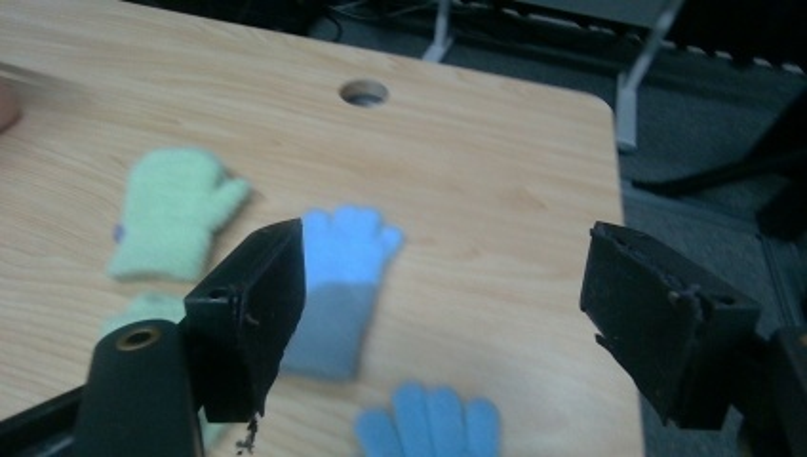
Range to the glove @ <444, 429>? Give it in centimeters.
approx. 21.1 cm
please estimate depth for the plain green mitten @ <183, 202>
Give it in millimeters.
approx. 282 mm
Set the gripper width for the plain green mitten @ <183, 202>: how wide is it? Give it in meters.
approx. 0.068 m
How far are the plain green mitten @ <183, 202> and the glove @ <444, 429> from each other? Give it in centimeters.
approx. 22.1 cm
